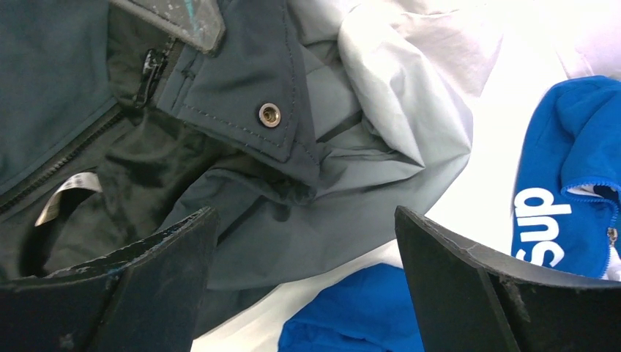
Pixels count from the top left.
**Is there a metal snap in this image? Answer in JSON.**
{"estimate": true}

